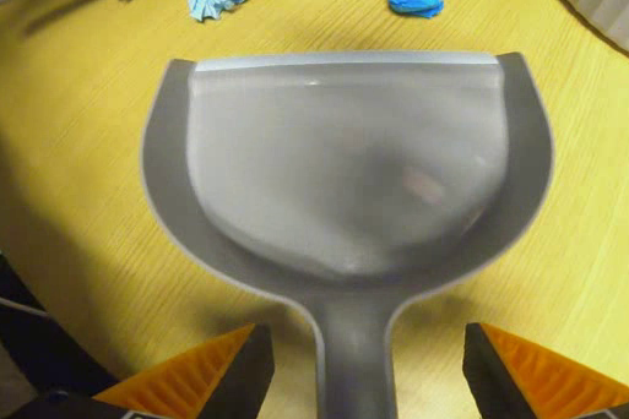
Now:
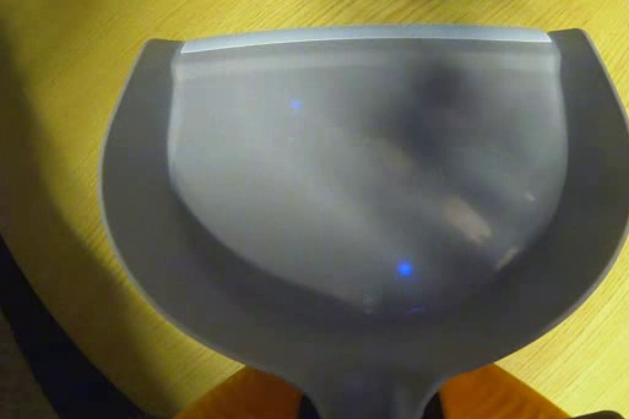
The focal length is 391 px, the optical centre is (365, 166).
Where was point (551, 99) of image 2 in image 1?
[504, 80]
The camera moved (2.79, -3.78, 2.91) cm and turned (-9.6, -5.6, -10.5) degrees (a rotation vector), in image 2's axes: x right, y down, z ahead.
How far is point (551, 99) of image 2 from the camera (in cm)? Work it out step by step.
Same point in image 1: (504, 80)
Lens distortion: too large to triangulate
Depth: about 16.1 cm
